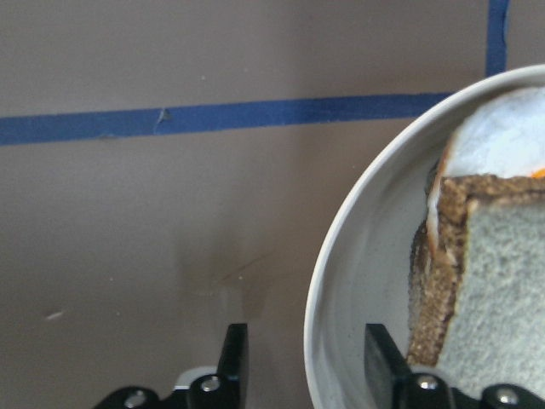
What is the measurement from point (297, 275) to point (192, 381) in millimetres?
72

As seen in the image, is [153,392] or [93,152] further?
[93,152]

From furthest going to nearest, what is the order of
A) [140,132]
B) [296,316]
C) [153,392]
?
[296,316], [140,132], [153,392]

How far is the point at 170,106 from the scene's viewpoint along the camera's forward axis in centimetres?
15.1

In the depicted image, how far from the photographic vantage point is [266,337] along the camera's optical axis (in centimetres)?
17.7

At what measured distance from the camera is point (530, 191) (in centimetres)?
12.4

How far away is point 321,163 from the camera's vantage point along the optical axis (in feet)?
0.541

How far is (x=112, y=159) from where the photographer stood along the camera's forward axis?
15.1 cm

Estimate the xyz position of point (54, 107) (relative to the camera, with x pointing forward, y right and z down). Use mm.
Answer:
(144, -81, -36)

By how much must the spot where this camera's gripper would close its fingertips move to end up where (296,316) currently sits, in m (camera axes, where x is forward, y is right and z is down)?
(0.017, -0.003, -0.008)

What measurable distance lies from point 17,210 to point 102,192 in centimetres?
3.2

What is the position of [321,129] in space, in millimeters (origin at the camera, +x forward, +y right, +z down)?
(162, 19, -32)

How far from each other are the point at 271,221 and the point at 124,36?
8.9 centimetres

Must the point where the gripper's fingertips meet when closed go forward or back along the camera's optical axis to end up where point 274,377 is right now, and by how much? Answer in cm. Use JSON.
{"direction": "forward", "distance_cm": 2.1}

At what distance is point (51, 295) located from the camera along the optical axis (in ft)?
0.517

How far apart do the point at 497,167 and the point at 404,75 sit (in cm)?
5.2

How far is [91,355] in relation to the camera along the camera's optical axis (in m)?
0.166

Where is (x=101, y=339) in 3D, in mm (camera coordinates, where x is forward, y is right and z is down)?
(165, -72, 56)

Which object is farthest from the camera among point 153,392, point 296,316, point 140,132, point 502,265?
point 296,316

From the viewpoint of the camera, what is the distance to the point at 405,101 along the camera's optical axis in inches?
6.51

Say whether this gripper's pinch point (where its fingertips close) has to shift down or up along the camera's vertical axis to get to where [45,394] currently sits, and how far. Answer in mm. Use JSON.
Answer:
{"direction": "down", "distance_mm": 22}

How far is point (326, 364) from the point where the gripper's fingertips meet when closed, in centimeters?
1.8

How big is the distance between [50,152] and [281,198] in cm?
9.0

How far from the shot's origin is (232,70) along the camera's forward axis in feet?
0.498

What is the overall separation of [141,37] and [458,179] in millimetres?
123

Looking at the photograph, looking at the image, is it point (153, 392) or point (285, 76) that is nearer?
point (153, 392)
